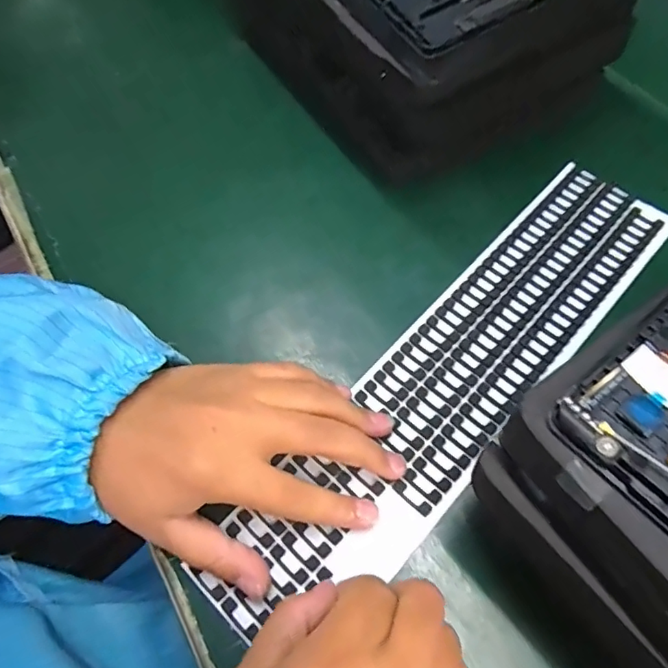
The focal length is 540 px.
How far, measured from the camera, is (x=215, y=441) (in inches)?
8.21

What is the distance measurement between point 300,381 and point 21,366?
0.358ft

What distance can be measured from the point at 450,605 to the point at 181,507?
11.4 centimetres

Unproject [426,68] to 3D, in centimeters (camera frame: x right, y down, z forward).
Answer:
(4.2, -12.0, 25.2)

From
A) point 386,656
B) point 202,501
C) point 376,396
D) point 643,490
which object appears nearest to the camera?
point 643,490

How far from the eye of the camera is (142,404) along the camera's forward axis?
0.733 feet

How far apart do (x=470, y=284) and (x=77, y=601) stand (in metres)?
0.27

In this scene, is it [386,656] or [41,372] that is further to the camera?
[41,372]

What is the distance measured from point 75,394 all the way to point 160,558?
0.259 feet

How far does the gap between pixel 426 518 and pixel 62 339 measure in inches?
6.70

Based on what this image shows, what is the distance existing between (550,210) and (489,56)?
0.10 metres

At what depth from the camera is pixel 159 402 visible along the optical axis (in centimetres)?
22.3

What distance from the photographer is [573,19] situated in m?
0.27

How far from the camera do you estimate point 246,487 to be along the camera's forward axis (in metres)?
0.21

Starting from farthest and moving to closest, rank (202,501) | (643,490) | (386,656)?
(202,501) → (386,656) → (643,490)

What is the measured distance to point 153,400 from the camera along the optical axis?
225 mm

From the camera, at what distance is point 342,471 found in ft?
0.80

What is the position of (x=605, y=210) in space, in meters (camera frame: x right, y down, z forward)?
(0.156, -0.071, 0.312)

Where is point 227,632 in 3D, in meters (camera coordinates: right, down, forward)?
(-0.043, 0.121, 0.214)

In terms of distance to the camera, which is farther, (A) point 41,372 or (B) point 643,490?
(A) point 41,372

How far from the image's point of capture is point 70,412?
0.693 ft

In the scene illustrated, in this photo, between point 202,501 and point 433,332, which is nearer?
point 202,501

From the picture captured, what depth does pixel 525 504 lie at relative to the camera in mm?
155
